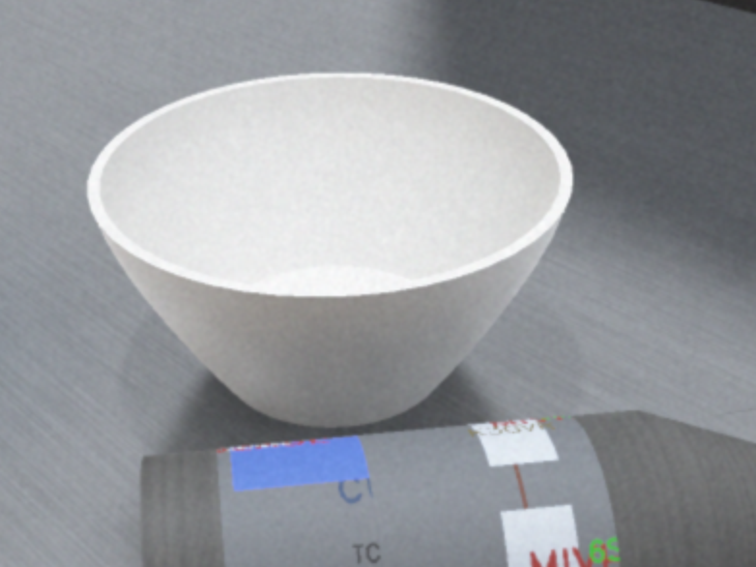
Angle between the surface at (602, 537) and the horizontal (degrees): 47 degrees
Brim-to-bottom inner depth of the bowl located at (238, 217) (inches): 2.0 inches
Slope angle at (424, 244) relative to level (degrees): 60 degrees
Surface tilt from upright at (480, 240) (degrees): 29 degrees
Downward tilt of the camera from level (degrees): 32 degrees
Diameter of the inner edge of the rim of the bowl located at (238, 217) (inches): 4.7 inches
